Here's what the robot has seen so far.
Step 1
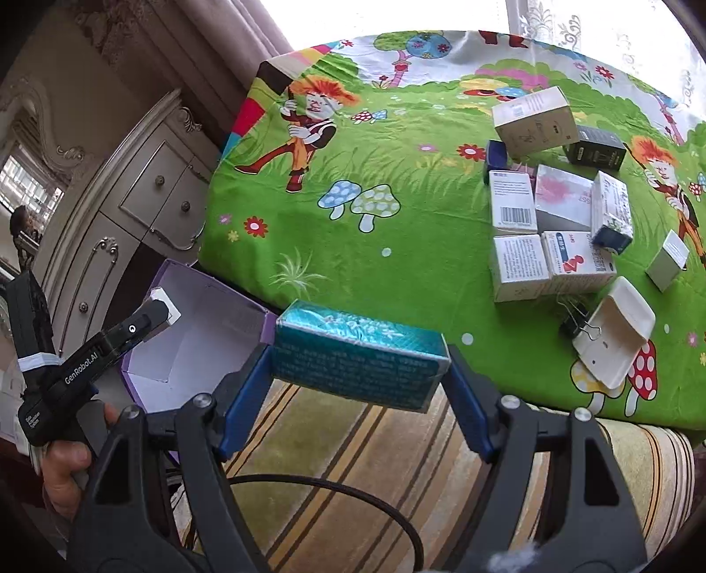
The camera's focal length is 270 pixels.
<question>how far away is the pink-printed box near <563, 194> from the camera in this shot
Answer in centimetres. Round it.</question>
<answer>19 cm, roughly.</answer>
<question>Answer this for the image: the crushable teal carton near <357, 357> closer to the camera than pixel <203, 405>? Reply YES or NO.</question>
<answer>NO</answer>
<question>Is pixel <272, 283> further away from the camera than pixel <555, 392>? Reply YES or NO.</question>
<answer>YES</answer>
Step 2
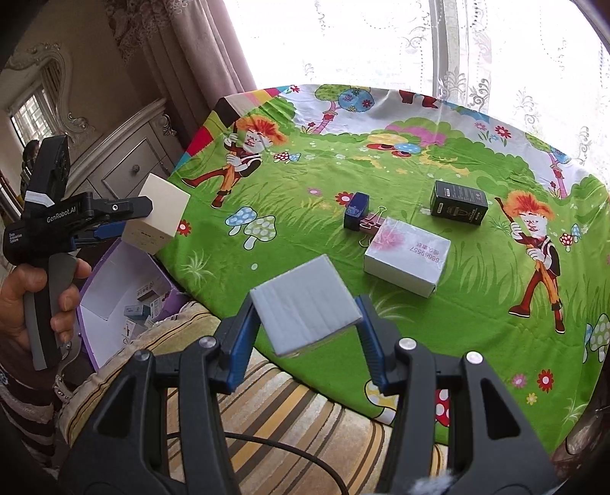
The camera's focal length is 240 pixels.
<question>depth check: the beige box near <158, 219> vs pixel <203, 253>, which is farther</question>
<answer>The more distant is pixel <203, 253>.</answer>
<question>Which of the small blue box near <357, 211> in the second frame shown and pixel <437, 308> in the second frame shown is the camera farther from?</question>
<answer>Looks like the small blue box near <357, 211> in the second frame shown.</answer>
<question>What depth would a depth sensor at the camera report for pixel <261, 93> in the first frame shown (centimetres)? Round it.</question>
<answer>The camera is 36 cm from pixel <261, 93> in the first frame shown.</answer>
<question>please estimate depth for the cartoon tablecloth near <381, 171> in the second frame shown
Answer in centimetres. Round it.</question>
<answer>I'd estimate 39 cm.</answer>
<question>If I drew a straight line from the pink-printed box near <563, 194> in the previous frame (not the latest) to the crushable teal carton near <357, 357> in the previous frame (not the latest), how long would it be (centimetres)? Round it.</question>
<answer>24 cm</answer>
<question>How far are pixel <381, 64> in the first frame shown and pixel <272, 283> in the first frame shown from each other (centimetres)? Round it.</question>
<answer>I'd say 50 cm.</answer>
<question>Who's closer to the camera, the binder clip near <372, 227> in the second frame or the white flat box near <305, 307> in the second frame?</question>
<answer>The closer one is the white flat box.</answer>
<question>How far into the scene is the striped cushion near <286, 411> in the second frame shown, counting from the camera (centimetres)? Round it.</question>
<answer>Around 16 cm.</answer>
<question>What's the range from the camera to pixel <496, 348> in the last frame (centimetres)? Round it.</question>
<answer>Roughly 18 cm.</answer>
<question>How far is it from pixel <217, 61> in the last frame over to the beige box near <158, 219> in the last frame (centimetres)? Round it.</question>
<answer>The distance is about 59 cm.</answer>
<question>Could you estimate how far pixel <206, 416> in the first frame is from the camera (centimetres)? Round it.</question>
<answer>The camera is 6 cm from pixel <206, 416> in the first frame.</answer>
